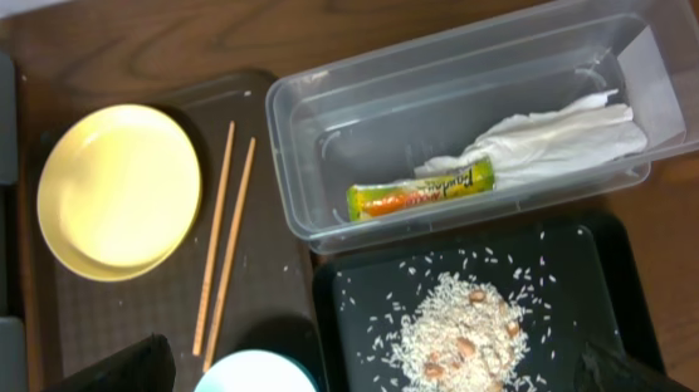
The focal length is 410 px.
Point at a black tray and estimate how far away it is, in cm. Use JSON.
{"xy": [594, 297], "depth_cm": 36.1}
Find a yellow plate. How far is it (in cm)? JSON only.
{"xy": [118, 190], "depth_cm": 44.0}
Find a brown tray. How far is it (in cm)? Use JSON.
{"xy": [104, 314], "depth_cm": 42.3}
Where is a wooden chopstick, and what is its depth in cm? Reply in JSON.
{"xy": [250, 152], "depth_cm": 42.3}
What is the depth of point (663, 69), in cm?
31.2
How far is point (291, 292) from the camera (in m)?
0.399
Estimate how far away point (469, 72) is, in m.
0.374
